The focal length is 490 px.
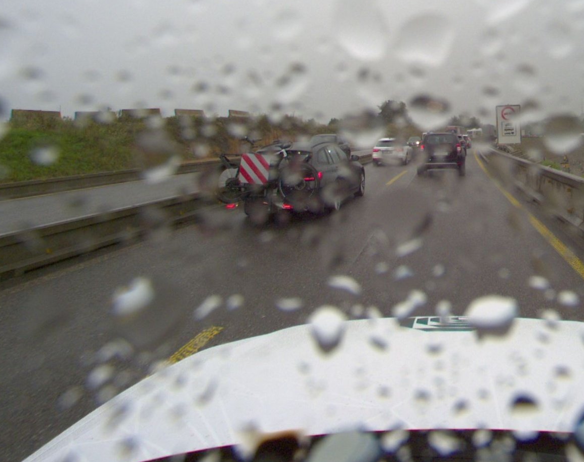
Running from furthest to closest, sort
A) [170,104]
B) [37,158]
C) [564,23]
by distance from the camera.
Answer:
[37,158] → [564,23] → [170,104]

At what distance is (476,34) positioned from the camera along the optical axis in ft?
72.2

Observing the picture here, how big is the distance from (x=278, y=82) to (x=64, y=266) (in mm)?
3752

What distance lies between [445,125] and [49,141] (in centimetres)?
2085

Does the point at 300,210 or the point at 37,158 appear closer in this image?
the point at 300,210

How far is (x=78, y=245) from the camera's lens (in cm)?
790

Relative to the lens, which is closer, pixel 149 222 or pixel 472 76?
pixel 149 222

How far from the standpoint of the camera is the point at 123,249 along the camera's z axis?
8.12 metres

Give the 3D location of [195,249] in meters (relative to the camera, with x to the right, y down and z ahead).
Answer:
(-1.34, 0.22, 8.48)

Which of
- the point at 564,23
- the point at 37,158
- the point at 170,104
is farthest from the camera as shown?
the point at 37,158

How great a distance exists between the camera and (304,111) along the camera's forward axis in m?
8.27

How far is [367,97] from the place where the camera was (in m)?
23.6

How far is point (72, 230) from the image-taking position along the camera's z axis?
776cm

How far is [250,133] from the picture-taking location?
51479mm

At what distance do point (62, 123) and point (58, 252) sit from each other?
98.5ft

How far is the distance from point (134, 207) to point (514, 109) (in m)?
19.8

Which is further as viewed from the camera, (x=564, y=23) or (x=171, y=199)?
(x=564, y=23)

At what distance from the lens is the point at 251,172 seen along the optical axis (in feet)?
27.7

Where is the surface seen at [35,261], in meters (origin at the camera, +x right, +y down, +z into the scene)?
(-2.93, 0.26, 7.30)

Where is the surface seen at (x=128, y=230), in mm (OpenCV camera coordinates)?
(-2355, -98, 8787)

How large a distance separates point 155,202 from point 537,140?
19942 millimetres

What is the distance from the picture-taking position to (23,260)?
23.6ft

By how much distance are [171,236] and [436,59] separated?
62.2 feet
